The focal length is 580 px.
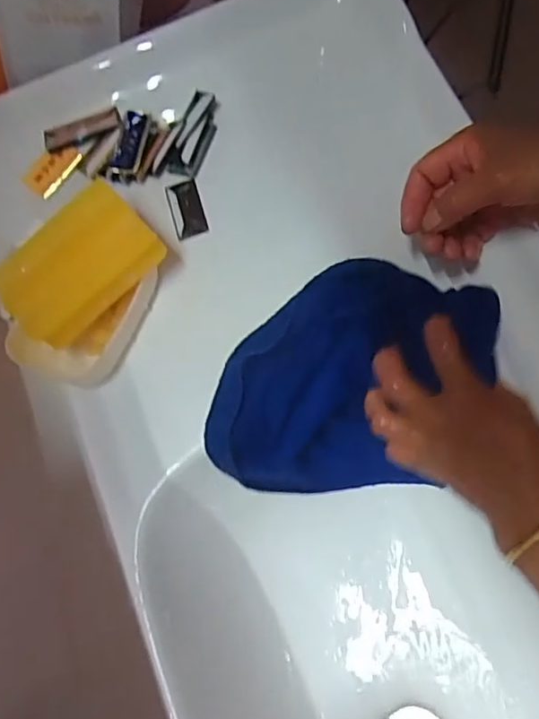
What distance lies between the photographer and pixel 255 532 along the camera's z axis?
1.567 ft

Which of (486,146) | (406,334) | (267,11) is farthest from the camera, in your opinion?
(267,11)

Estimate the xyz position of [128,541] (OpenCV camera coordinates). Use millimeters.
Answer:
(-94, 129, 427)

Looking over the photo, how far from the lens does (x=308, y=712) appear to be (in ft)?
1.497

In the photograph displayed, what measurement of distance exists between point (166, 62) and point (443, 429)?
15.12 inches

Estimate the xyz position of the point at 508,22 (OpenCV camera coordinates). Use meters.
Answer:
(0.604, -0.840, 1.382)

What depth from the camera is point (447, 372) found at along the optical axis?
0.358m

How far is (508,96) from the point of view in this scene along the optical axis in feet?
5.100

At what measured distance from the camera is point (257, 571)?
0.478m

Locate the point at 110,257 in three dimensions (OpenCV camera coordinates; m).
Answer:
(-0.103, -0.068, 0.423)

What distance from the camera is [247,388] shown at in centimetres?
40.9

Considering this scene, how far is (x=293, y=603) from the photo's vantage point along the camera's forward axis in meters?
0.485

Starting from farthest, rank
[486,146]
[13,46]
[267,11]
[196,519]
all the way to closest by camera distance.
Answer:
1. [13,46]
2. [267,11]
3. [196,519]
4. [486,146]

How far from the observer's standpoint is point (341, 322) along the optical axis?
1.338ft

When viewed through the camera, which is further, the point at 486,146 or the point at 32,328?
the point at 32,328

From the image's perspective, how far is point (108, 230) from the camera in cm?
42.5

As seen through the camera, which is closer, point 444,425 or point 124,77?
point 444,425

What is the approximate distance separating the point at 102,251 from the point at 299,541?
275 millimetres

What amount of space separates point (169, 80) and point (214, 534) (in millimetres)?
382

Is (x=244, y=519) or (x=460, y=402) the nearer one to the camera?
(x=460, y=402)

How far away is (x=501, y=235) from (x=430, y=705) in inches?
14.97

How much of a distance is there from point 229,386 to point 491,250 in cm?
21.4

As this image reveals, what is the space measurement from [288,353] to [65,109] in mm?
307
